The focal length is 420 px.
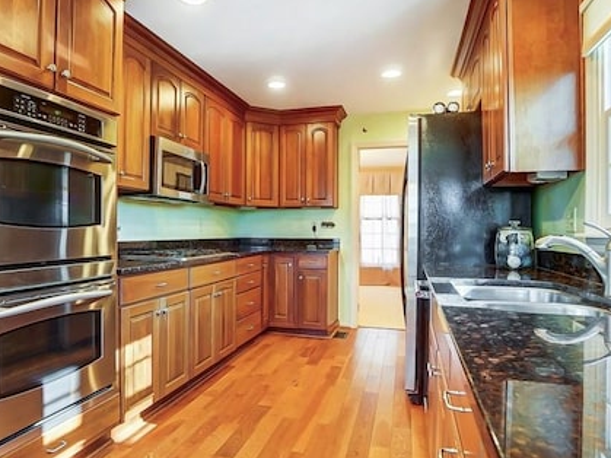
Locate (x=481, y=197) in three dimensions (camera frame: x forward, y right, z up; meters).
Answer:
(2.71, 1.08, 0.19)

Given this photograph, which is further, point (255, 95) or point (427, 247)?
point (255, 95)

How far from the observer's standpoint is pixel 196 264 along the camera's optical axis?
2.85 metres

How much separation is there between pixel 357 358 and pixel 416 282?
127 centimetres

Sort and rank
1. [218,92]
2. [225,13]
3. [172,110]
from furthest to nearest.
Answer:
[218,92] > [172,110] > [225,13]

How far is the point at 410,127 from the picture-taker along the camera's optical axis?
2.80 m

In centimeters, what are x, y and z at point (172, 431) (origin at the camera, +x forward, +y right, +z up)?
(224, -73, -110)

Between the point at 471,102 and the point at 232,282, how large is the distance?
2.22 meters

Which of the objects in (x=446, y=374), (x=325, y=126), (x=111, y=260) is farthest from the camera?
(x=325, y=126)

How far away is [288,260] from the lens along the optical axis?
4393 mm

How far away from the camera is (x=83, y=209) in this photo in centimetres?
182

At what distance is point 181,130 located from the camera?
3221 millimetres

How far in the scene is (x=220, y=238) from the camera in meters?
4.52

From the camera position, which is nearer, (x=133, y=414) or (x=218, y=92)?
(x=133, y=414)

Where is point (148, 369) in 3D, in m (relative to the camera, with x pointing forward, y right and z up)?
(2.32, -0.89, -0.80)

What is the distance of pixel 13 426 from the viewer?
1478 millimetres

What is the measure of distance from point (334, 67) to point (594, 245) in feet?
7.35

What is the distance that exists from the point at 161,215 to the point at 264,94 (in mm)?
1545

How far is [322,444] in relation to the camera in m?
2.17

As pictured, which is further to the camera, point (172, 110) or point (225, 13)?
point (172, 110)

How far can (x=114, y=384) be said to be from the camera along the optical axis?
6.61 ft

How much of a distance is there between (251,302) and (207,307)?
897 millimetres

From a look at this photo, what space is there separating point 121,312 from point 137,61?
1632 mm
